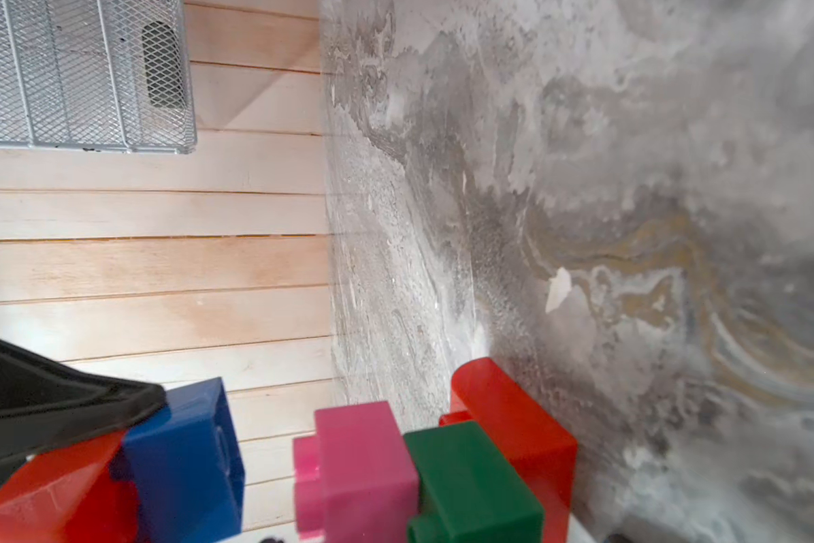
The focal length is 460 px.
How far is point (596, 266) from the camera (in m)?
0.095
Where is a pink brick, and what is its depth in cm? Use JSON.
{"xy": [355, 475], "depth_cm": 9.1}
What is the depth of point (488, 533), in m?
0.079
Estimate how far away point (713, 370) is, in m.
0.070
